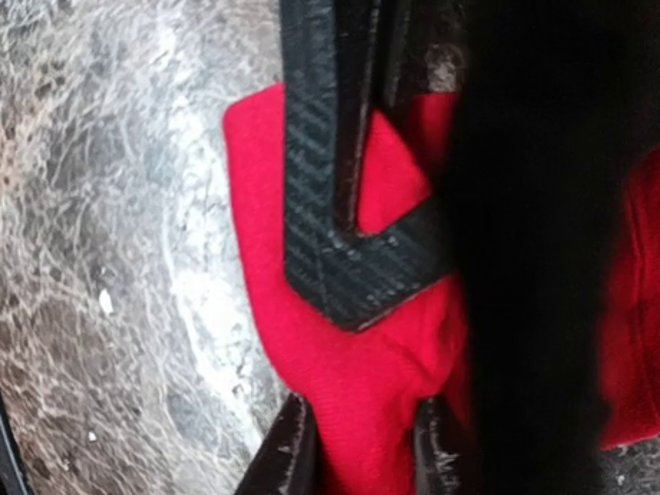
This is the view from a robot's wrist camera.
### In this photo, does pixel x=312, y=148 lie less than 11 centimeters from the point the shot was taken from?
yes

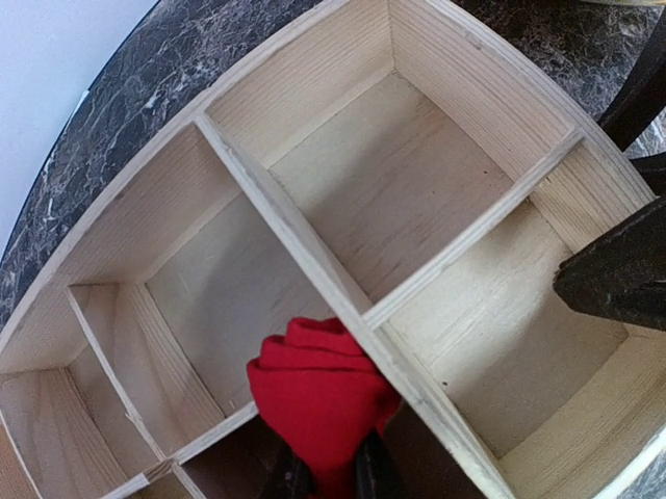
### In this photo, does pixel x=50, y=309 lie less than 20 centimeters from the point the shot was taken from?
yes

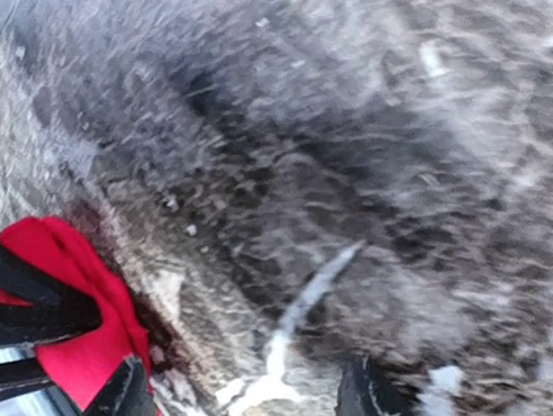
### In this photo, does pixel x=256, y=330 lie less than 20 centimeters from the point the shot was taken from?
yes

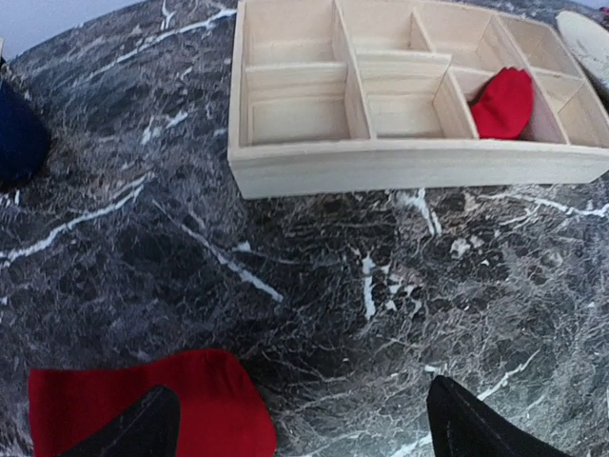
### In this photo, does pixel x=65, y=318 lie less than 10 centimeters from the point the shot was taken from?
no

